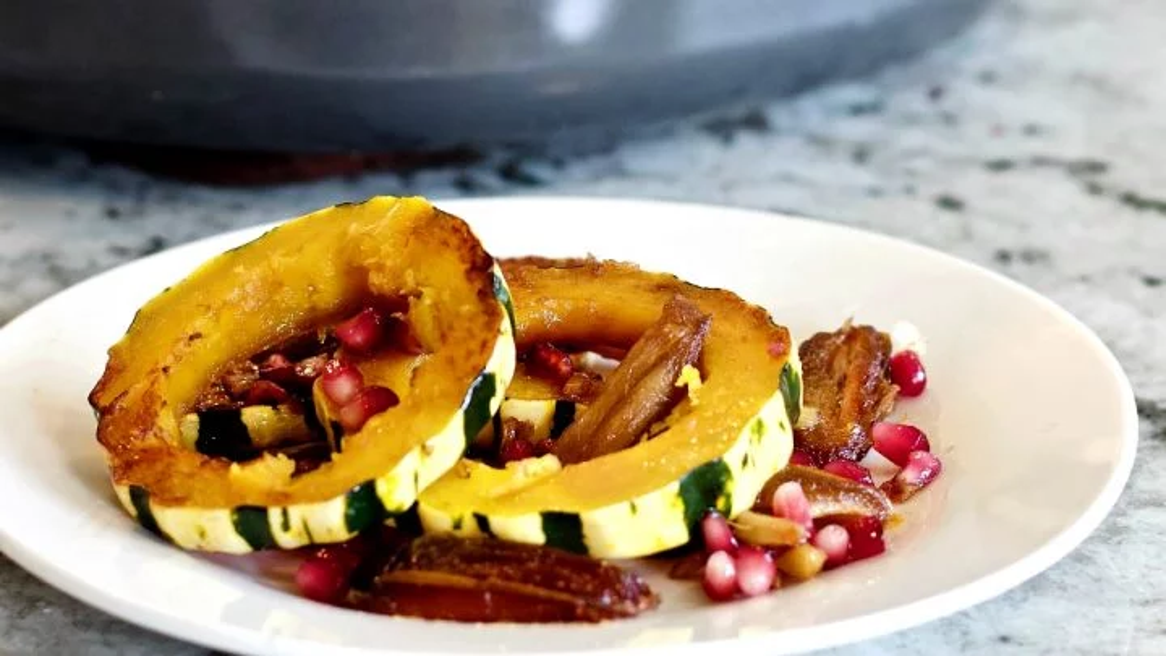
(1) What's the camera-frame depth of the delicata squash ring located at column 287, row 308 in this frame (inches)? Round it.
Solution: About 18 in
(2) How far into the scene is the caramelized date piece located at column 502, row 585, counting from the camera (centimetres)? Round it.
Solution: About 39 cm
